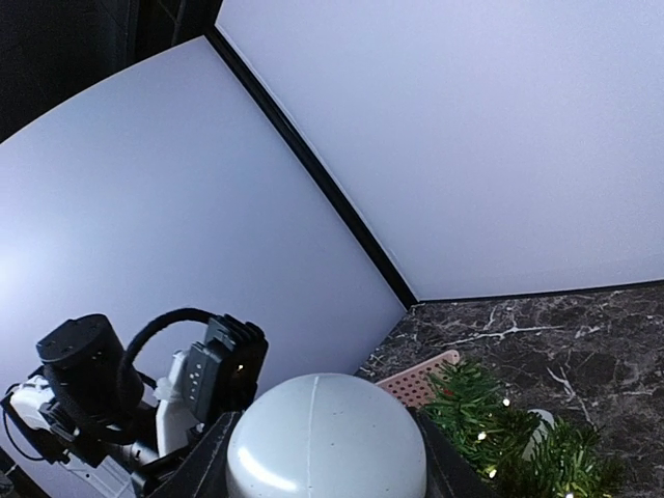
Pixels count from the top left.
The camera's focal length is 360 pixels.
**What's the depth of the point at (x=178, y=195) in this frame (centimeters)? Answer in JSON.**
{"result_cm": 72.8}

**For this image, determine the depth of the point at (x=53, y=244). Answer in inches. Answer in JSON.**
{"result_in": 22.8}

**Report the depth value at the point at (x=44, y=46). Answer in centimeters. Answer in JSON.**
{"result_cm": 193.2}

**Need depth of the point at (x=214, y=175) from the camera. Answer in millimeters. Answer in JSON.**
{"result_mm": 776}

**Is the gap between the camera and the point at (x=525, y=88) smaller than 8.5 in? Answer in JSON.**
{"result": false}

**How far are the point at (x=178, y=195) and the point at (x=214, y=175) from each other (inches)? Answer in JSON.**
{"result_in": 3.8}

